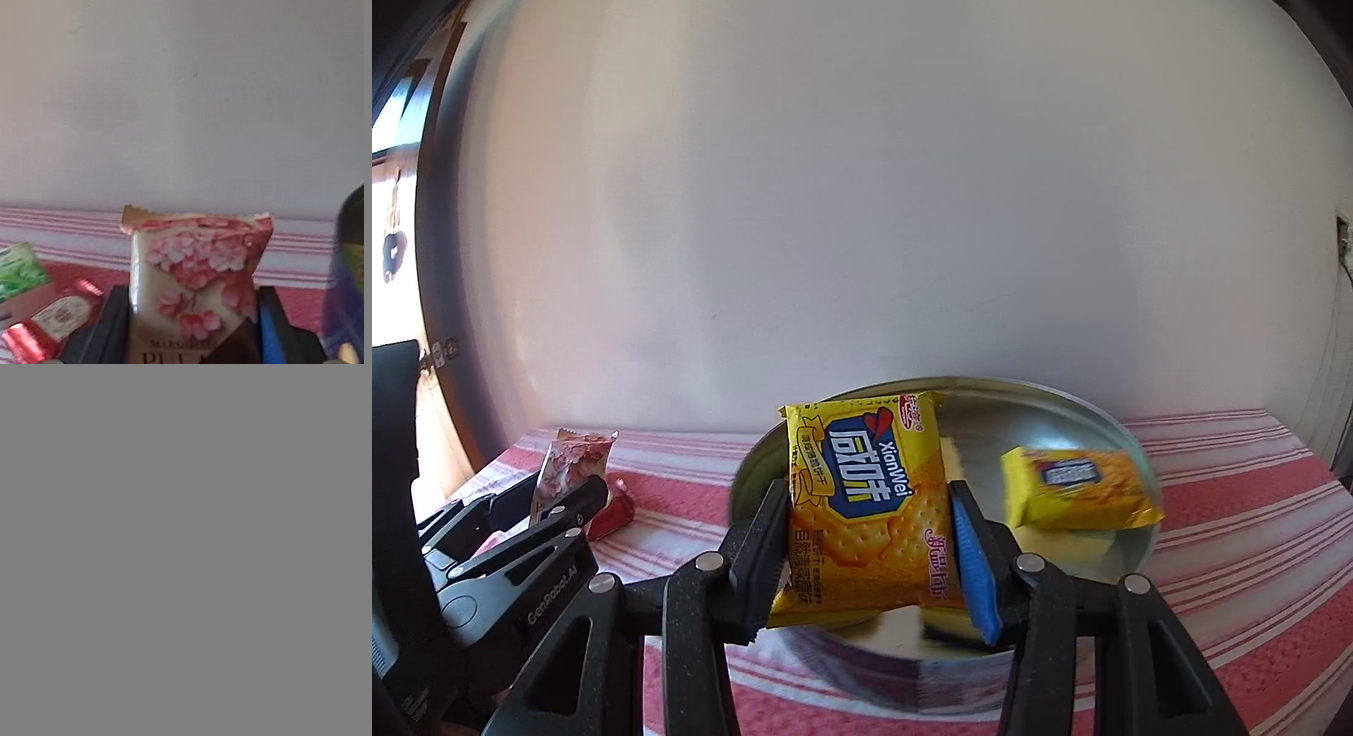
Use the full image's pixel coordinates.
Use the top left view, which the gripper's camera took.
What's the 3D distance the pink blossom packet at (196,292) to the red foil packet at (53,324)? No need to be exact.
6 in.
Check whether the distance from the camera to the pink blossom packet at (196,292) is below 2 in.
No.
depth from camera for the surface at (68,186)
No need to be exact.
16 in.
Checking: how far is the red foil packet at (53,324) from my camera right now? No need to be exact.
9 in.
